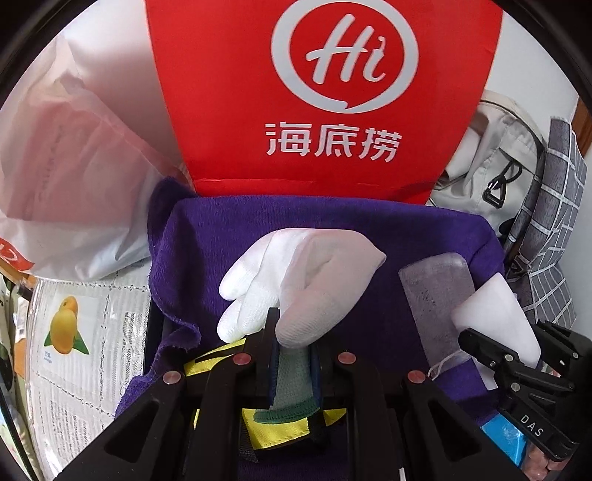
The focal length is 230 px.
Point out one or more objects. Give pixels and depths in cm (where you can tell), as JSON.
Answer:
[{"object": "white work glove", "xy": [296, 281], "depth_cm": 10.0}, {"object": "white plastic bag", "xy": [63, 155]}, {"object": "fruit-print box", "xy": [74, 333]}, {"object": "red paper bag", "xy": [322, 93], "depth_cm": 10.8}, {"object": "purple towel", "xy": [333, 222], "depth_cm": 19.0}]

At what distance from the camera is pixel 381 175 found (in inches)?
6.51

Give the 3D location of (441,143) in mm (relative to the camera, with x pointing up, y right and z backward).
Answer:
(90, 118, -135)

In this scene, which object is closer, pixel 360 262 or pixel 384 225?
pixel 360 262

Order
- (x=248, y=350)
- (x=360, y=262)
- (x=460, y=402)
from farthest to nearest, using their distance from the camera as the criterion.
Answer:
(x=460, y=402), (x=360, y=262), (x=248, y=350)

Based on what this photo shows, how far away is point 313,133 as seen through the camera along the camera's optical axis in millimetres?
134

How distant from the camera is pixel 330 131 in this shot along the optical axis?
0.133 m

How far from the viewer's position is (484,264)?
0.178m

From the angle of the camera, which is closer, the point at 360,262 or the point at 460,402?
the point at 360,262

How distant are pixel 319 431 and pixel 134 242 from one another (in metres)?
0.196

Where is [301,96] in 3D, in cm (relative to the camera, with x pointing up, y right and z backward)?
(9.5, 0.5, -11.0)

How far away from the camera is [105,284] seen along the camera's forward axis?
16.7 centimetres

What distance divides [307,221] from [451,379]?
19.0cm

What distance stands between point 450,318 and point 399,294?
55 mm

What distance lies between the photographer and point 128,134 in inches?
4.92

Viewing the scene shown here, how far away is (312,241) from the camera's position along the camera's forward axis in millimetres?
114

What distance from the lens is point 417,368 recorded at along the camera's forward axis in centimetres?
14.8

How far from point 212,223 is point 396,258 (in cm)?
16.6
